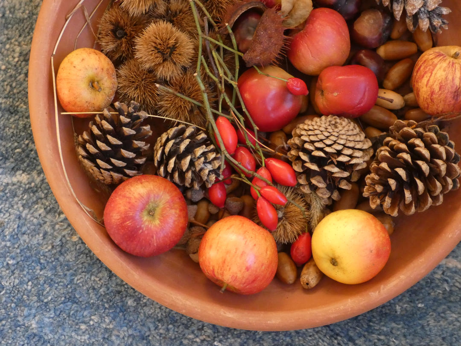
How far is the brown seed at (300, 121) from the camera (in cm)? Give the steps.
Opposite edges: (285, 133), (316, 114)
Physical size ~ 2.8 cm
Size in the image = sqrt((316 - 285)**2 + (133 - 114)**2) = 36 px
Focal length ~ 980 px
Distance = focal length * physical size / size in the image = 980 * 2.8 / 36 = 76.2 cm
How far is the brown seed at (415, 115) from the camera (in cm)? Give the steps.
Opposite edges: (404, 118), (426, 113)
Physical size ~ 1.8 cm
Size in the image = sqrt((426 - 404)**2 + (118 - 113)**2) = 23 px
Distance = focal length * physical size / size in the image = 980 * 1.8 / 23 = 76.7 cm
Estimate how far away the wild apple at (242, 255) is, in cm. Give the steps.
Opposite edges: (198, 255), (277, 255)
Physical size ~ 6.1 cm
Size in the image = 277 - 198 = 79 px
Distance = focal length * physical size / size in the image = 980 * 6.1 / 79 = 75.7 cm
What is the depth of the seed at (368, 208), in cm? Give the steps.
Opposite edges: (358, 204), (382, 212)
Physical size ~ 2.0 cm
Size in the image = sqrt((382 - 358)**2 + (212 - 204)**2) = 25 px
Distance = focal length * physical size / size in the image = 980 * 2.0 / 25 = 78.4 cm
